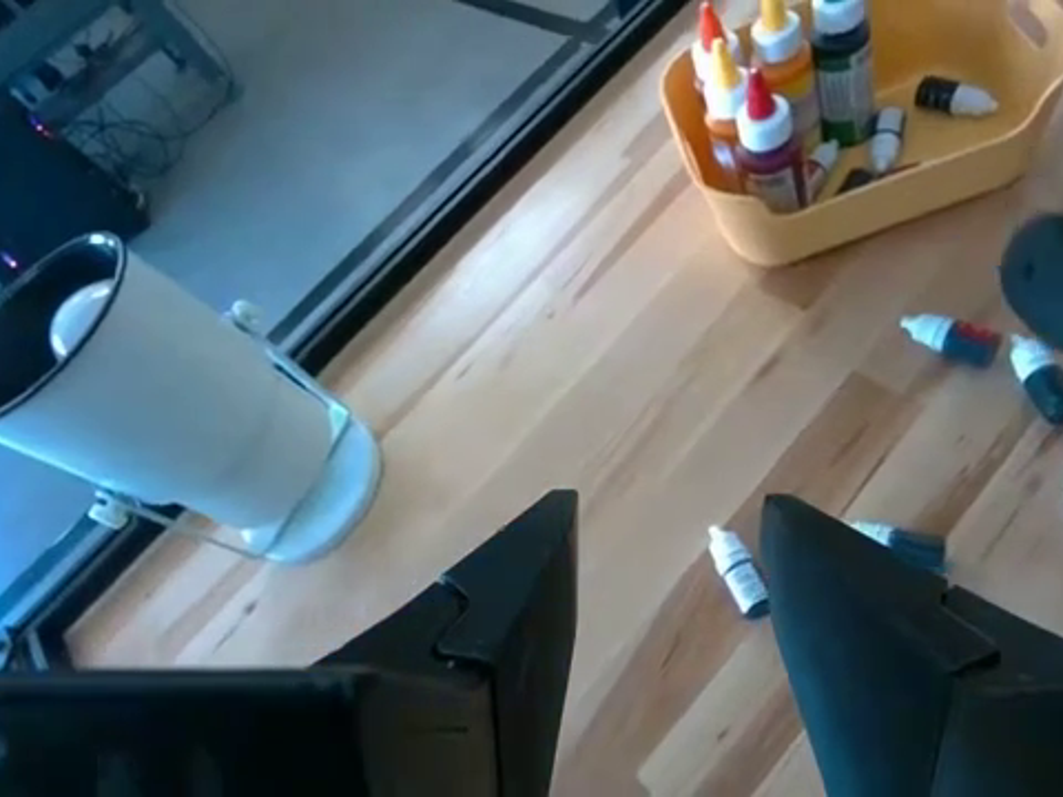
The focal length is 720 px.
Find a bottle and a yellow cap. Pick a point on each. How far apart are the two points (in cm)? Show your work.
Bottle: at (829, 56), depth ~ 41.3 cm
Yellow cap: at (723, 63), depth ~ 38.7 cm
Offset in the image plane ~ 6.8 cm
Depth offset = 41.3 - 38.7 = 2.6 cm
Distance = sqrt(offset in the image plane**2 + depth offset**2) = sqrt(6.8**2 + 2.6**2) = 7.3 cm
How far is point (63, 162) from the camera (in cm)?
254.4
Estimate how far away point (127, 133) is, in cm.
294.6
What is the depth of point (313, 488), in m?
0.46
